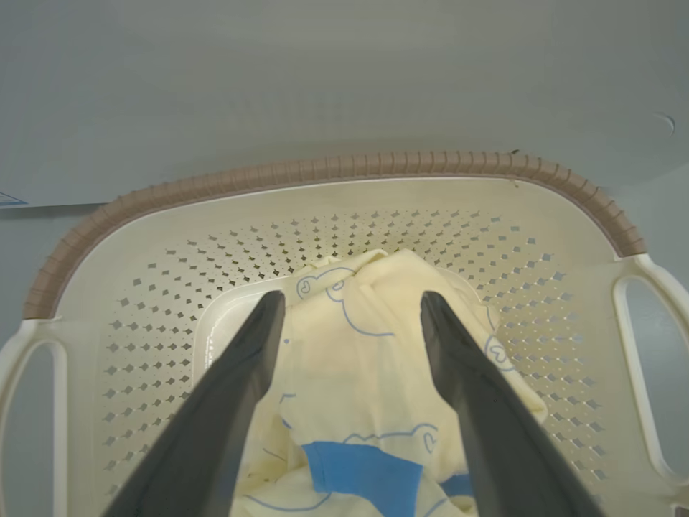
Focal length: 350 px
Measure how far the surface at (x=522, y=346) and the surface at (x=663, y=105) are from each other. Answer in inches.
Approximately 6.0 inches.
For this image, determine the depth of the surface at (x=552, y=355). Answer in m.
Approximately 0.188 metres.
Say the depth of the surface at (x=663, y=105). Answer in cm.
Approximately 18.0 centimetres.
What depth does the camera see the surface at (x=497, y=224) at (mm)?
Approximately 190 millimetres.
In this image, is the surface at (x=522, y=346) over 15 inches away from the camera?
No.
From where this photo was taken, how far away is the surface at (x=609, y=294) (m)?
Approximately 0.158 metres.
